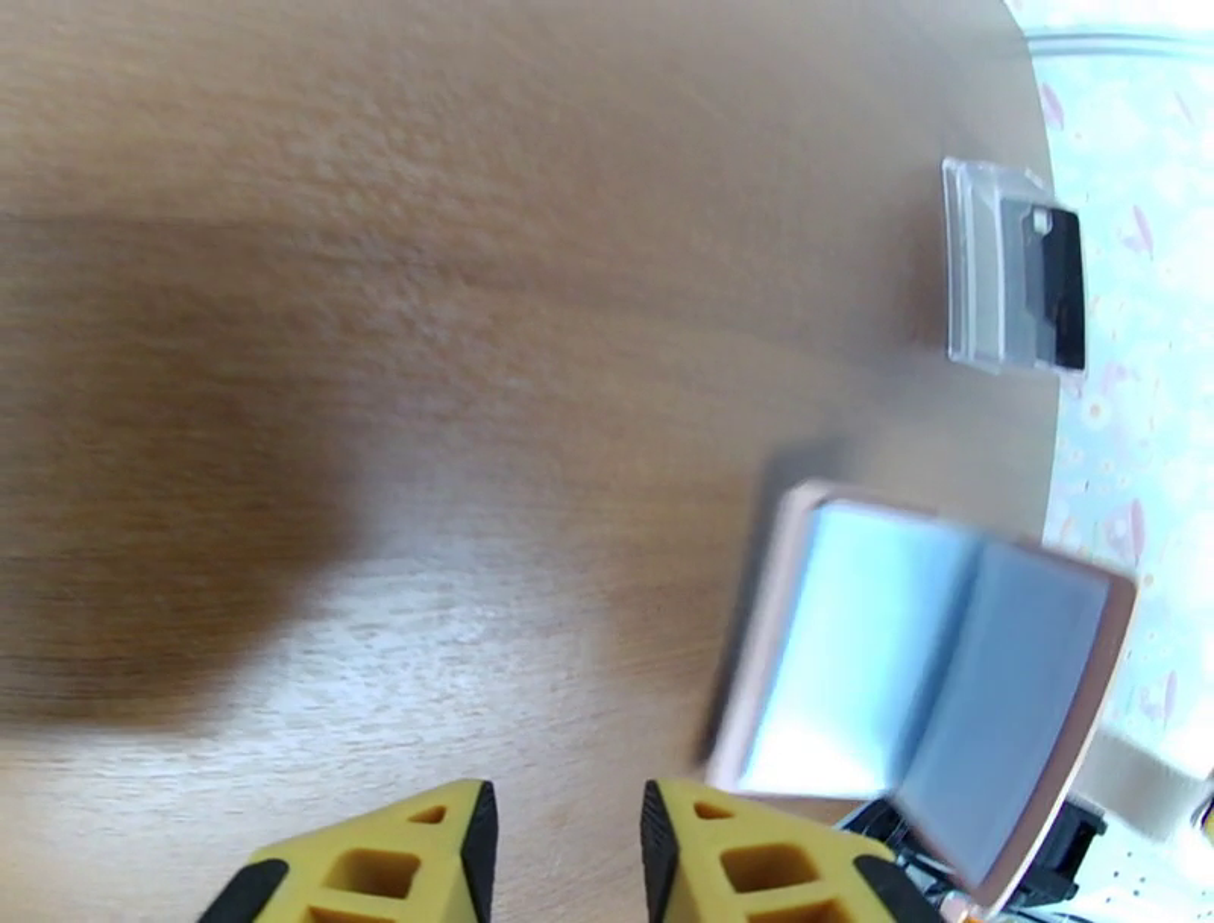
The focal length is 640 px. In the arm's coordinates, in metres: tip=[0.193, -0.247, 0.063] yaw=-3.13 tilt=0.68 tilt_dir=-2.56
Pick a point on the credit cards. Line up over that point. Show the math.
Credit cards: pixel (1047, 290)
Where the gripper would land: (448, 672)
Error right in the picture: about 0.306 m
Error up in the picture: about 0.126 m
Picture right, in the arm's axes = (cos(yaw), sin(yaw)) = (cos(-3.13), sin(-3.13)) = (-1.000, -0.012)
Picture up, in the arm's axes = (-sin(yaw), cos(yaw)) = (0.012, -1.000)
Move = error right * picture right + error up * picture up = 0.306 * (-1.000, -0.012) + 0.126 * (0.012, -1.000) = (-0.304, -0.130) m
Goal = tip + move = (0.193, -0.247) + (-0.304, -0.130) = (-0.111, -0.377) m
Distance to move = sqrt((-0.304)^2 + (-0.130)^2) = 0.331 m
Lined up already (within 0.02 m)? 0.331 >= 0.02, so no
